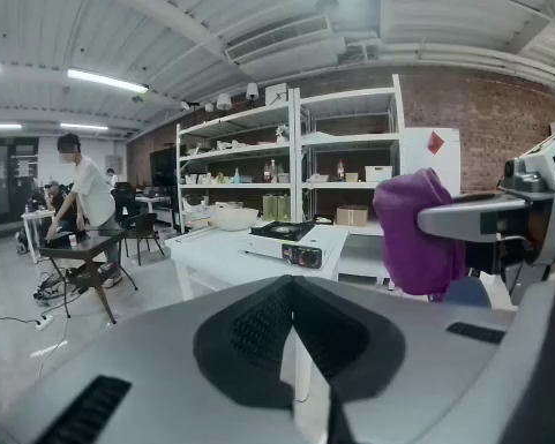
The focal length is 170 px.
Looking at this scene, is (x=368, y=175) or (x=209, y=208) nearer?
(x=368, y=175)

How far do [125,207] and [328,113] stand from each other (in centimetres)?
407.7

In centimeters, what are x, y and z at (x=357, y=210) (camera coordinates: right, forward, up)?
(75.5, 156.2, 9.5)

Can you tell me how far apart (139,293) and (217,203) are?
1.411m

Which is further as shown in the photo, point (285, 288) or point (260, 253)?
point (260, 253)

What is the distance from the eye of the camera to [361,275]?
164.6 centimetres

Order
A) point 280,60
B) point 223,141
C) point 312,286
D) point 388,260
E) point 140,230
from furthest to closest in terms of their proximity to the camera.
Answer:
point 223,141 → point 140,230 → point 280,60 → point 388,260 → point 312,286

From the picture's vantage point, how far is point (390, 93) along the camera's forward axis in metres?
1.100

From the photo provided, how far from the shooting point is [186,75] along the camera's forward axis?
212.0cm

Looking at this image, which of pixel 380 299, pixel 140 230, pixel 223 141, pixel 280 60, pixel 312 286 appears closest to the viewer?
pixel 380 299

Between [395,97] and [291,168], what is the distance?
1.188 m

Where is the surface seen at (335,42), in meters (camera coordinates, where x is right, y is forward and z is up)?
(0.600, 1.200, 1.888)

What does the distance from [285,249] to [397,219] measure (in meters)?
0.459

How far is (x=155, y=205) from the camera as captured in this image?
3.724 meters

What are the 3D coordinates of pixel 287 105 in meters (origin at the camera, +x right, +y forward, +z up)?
(0.095, 1.512, 1.170)

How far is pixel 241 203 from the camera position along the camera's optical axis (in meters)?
2.487

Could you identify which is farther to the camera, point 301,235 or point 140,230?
point 140,230

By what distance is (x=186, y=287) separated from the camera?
86.5 cm

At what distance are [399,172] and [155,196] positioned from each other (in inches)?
175.23

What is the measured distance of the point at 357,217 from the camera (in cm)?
156.2

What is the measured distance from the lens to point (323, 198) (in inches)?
87.73

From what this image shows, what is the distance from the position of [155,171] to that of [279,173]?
2928 mm

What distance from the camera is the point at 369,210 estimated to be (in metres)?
2.007
